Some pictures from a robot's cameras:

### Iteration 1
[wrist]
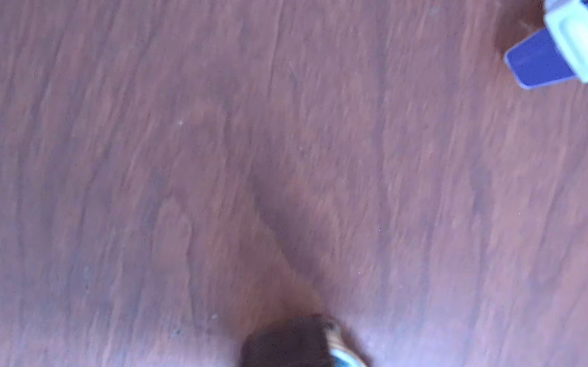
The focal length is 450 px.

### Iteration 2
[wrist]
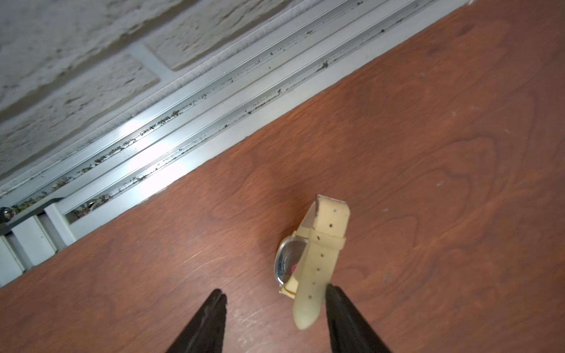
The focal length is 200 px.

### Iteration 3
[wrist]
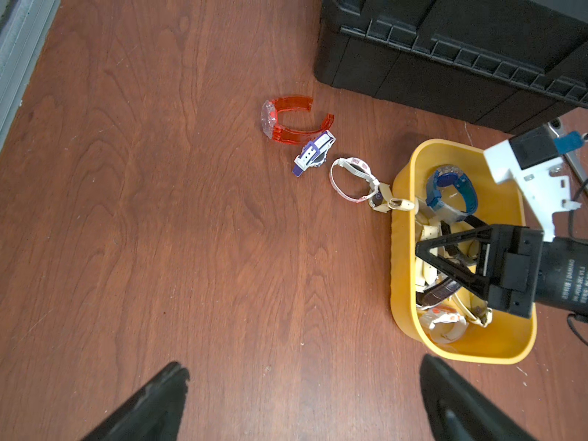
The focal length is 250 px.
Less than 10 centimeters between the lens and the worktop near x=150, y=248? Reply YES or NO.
NO
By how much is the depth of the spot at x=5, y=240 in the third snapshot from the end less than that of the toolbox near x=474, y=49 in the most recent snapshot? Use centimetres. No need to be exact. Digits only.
17
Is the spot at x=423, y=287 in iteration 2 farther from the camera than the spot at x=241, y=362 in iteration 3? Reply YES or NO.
NO
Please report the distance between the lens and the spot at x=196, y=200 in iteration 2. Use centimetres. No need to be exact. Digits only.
15
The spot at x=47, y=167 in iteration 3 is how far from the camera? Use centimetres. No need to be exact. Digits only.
30
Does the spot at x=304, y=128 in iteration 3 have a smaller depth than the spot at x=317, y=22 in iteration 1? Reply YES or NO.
NO
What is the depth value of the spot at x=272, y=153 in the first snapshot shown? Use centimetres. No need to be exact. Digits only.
12
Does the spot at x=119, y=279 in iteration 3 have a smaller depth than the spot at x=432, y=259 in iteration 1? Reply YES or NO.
NO
